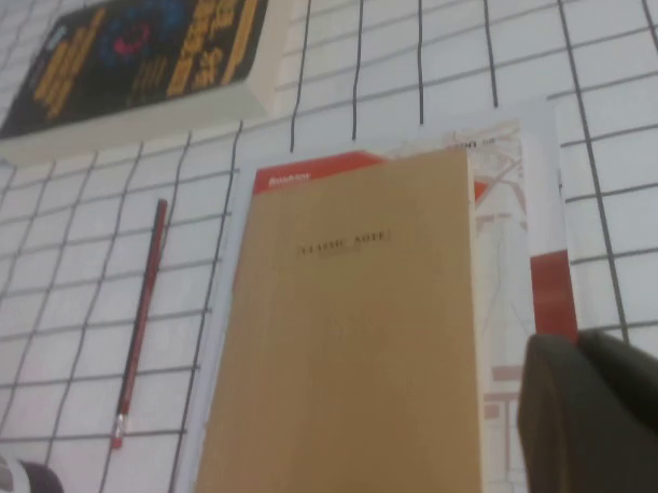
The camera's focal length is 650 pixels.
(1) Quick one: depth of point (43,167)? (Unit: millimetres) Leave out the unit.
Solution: 585
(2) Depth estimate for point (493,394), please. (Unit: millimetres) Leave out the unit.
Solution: 297
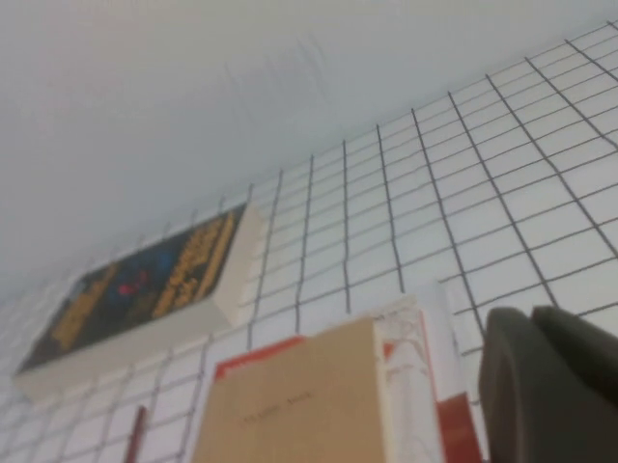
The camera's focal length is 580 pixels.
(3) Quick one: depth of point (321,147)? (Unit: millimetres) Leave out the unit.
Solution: 804
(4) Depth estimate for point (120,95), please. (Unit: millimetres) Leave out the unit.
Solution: 780
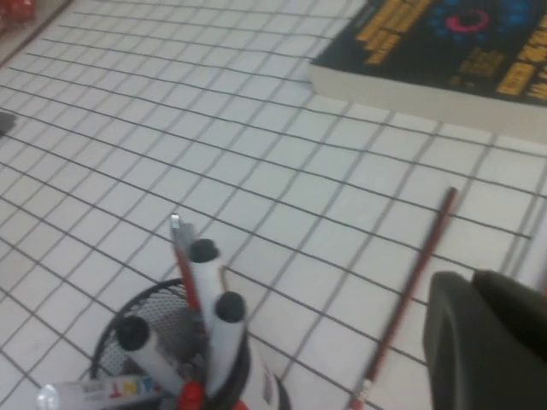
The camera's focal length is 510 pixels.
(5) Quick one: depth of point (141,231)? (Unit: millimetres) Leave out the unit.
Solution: 498
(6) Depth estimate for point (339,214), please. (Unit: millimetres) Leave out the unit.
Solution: 436
